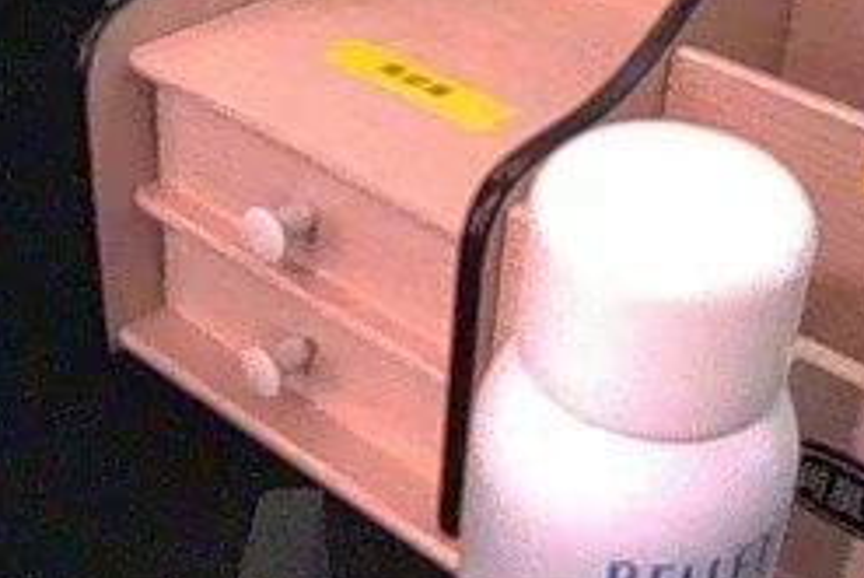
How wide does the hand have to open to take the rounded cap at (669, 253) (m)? roughly 0.033 m
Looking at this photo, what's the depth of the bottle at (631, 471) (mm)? Close to 167 mm.
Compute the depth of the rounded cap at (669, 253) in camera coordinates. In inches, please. It's about 6.3 in away.
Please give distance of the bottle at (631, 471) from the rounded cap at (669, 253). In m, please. Around 0.028 m.
